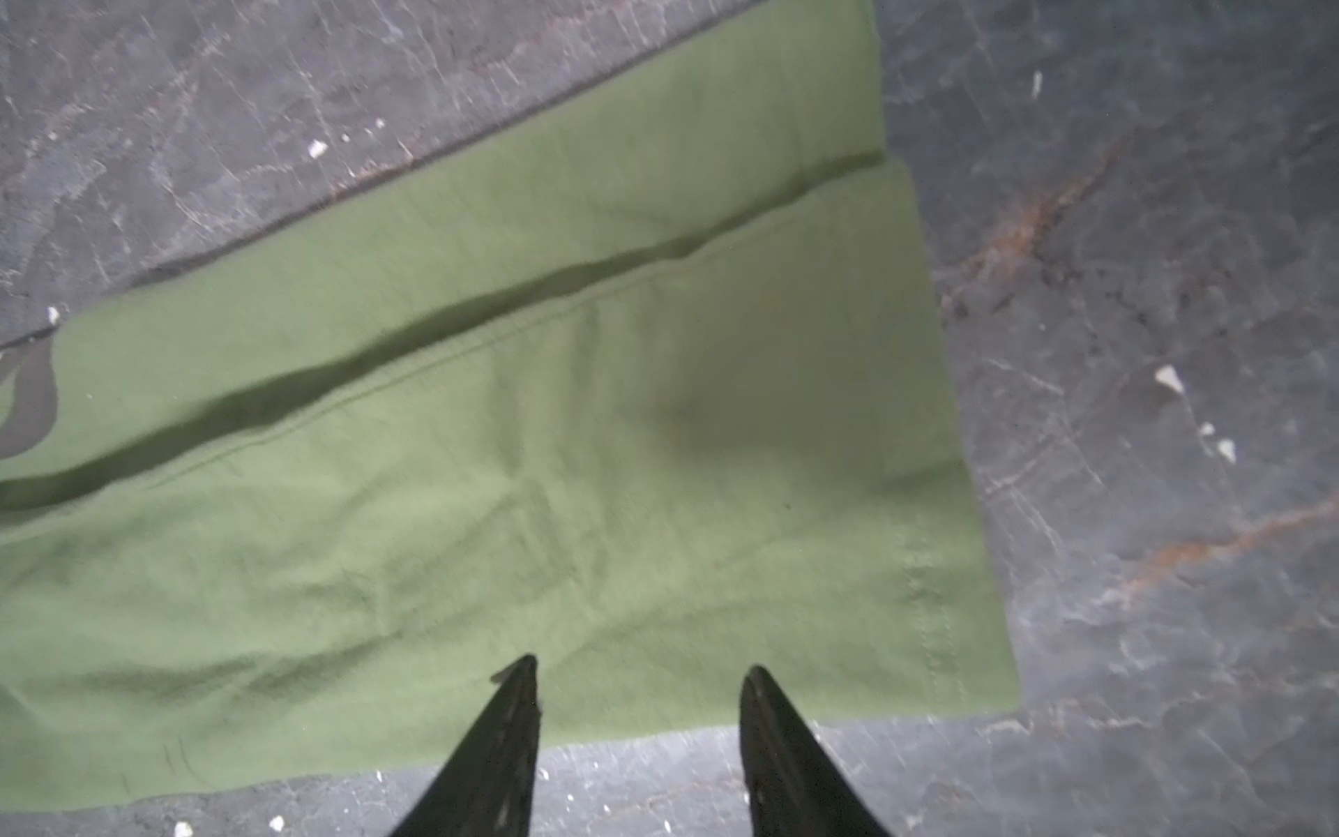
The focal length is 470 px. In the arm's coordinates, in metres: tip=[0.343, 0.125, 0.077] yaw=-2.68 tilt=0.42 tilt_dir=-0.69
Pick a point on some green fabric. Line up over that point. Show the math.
Green fabric: pixel (555, 408)
Going straight down, the gripper lands at: (671, 560)
Error right in the image: about -0.040 m
Error up in the image: about 0.048 m
Image right, in the arm's axes = (cos(yaw), sin(yaw)) = (cos(-2.68), sin(-2.68)) = (-0.895, -0.445)
Image up, in the arm's axes = (-sin(yaw), cos(yaw)) = (0.445, -0.895)
Move = error right * image right + error up * image up = -0.040 * (-0.895, -0.445) + 0.048 * (0.445, -0.895) = (0.057, -0.025) m
Target = tip + move = (0.343, 0.125) + (0.057, -0.025) = (0.400, 0.100) m
Length of the move = sqrt(0.057^2 + (-0.025)^2) = 0.062 m
Lined up before moving (within 0.02 m)? 0.062 >= 0.02, so no
